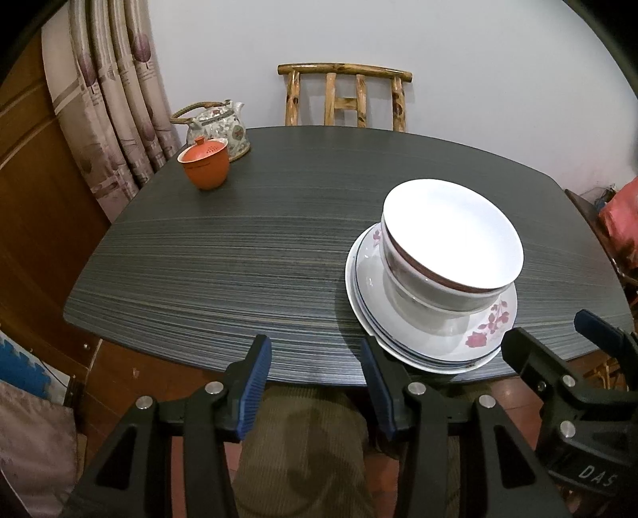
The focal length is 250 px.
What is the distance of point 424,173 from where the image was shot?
1.198ft

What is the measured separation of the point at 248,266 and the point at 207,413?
20.3 centimetres

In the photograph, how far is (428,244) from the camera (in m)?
0.13

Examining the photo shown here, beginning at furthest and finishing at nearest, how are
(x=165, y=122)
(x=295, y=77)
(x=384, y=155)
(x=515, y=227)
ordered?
(x=165, y=122)
(x=295, y=77)
(x=384, y=155)
(x=515, y=227)

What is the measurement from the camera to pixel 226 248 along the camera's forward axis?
0.27m

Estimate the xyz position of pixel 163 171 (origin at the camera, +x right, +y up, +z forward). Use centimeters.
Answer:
(-33.9, 22.0, 43.2)

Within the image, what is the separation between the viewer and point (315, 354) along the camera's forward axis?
19.2 centimetres

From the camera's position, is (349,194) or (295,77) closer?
(349,194)

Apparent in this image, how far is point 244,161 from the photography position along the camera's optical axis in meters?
0.41

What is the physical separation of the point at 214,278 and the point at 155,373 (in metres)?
0.73

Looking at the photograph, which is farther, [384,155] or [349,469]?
[384,155]

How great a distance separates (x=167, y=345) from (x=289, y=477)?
0.17m

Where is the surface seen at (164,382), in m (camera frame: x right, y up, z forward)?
(-0.523, -0.389, 0.655)

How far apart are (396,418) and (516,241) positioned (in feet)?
0.48

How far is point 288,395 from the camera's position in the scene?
0.21 meters

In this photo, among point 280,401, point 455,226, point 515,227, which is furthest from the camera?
point 515,227

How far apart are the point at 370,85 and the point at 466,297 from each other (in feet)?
2.31

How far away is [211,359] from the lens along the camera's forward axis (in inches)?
7.45

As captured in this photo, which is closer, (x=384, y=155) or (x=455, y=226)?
(x=455, y=226)

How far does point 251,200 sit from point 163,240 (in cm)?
14.1

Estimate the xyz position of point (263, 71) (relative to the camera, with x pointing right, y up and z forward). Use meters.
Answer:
(-0.160, 0.608, 0.545)

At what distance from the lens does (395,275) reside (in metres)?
0.14

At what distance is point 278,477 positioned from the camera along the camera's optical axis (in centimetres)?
14.8
